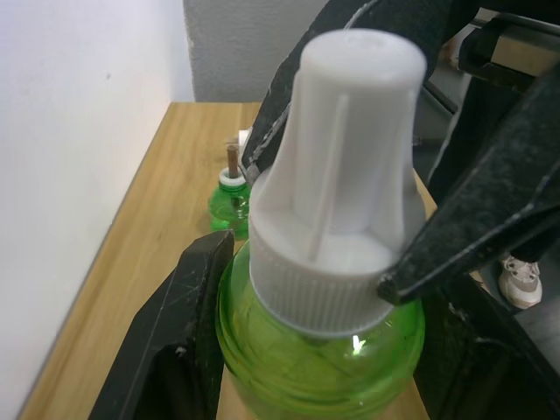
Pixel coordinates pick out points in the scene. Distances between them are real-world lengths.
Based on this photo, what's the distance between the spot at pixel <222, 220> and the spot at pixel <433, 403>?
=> 22.2 centimetres
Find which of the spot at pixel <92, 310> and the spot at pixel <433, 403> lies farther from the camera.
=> the spot at pixel <92, 310>
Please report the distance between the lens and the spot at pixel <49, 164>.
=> 20.5 centimetres
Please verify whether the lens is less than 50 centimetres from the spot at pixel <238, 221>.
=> yes
